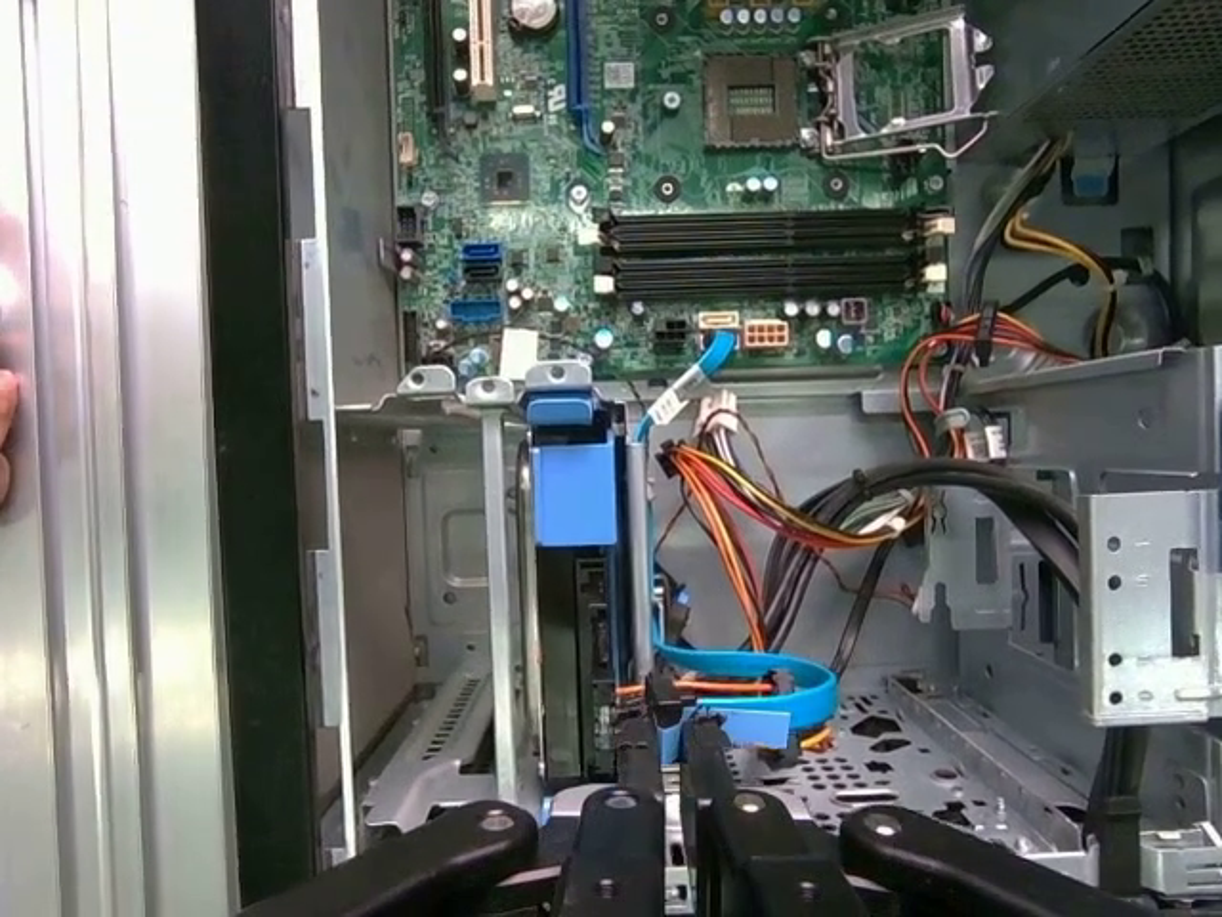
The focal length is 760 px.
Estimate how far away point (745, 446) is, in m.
0.353
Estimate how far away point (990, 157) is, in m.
0.348
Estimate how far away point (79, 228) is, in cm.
35.8
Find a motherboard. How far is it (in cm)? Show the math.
Position in the image: (621, 191)
Edges: (398, 189), (946, 189)
Size in pixels = 946 - 398 = 548 px
Physical size ≈ 24.8 cm
Distance from the camera = focal length * physical size / size in pixels = 760 * 24.8 / 548 = 34.4 cm
